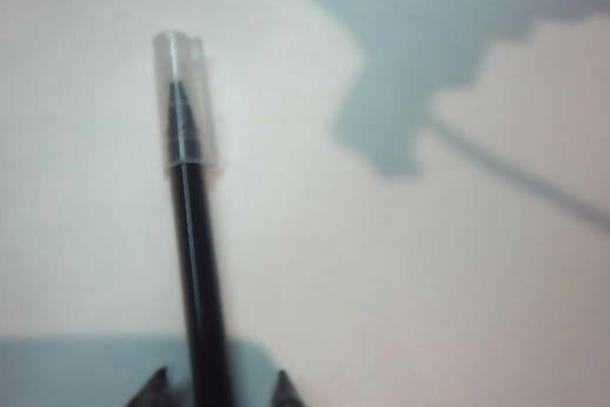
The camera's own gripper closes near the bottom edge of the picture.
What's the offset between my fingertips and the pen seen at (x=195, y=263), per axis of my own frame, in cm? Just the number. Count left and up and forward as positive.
[+0.7, +1.1, +2.3]
